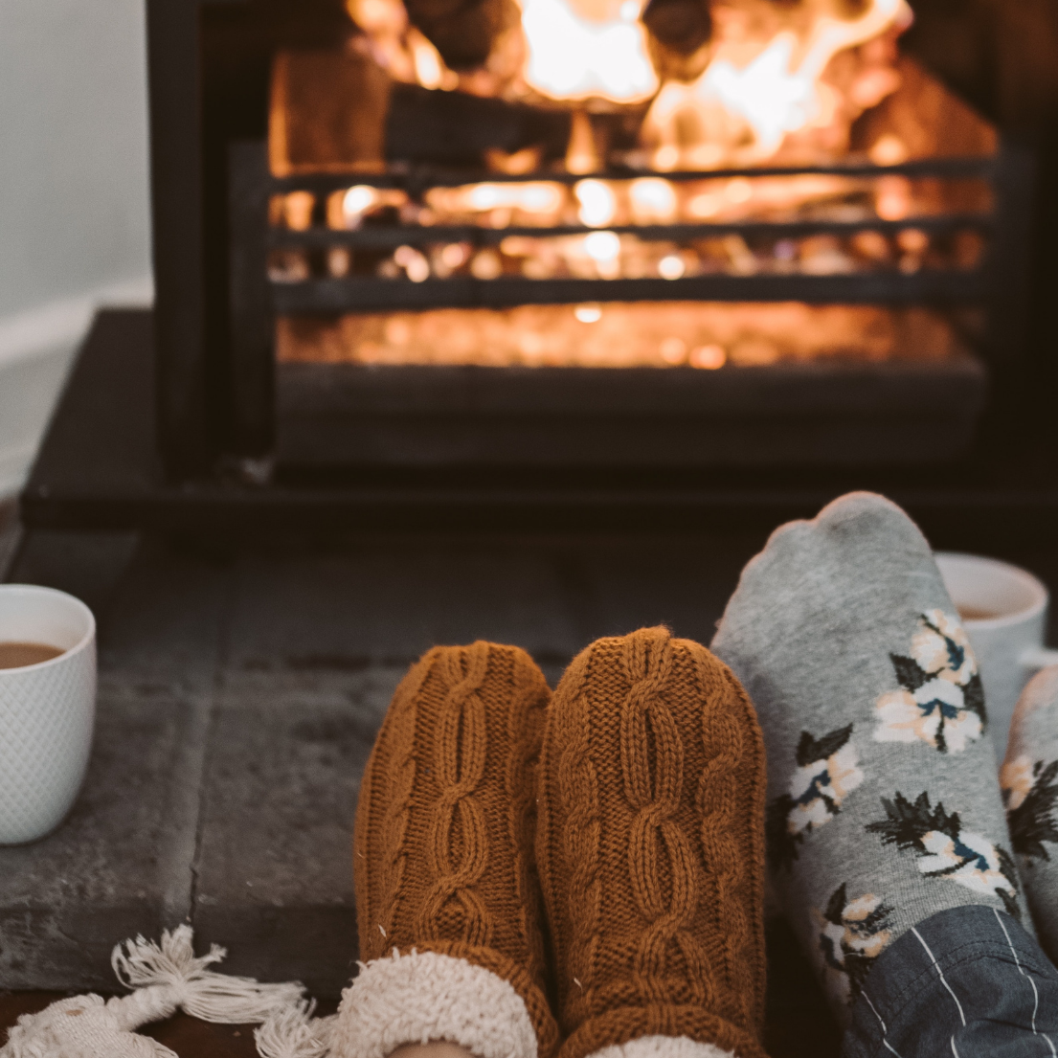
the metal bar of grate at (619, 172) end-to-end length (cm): 36.2
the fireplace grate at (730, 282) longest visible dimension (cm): 40.2
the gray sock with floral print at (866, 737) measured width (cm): 9.3
